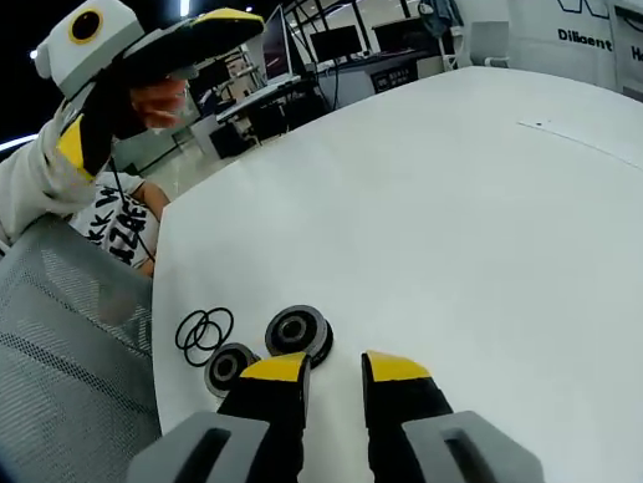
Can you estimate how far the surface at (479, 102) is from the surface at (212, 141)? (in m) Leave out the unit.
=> 3.882
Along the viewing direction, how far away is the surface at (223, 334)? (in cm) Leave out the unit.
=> 19.7
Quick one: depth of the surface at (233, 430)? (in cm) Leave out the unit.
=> 5.6
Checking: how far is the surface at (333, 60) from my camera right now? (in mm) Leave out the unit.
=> 2287
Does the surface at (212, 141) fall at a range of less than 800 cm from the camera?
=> yep
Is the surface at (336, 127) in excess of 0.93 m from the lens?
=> nope
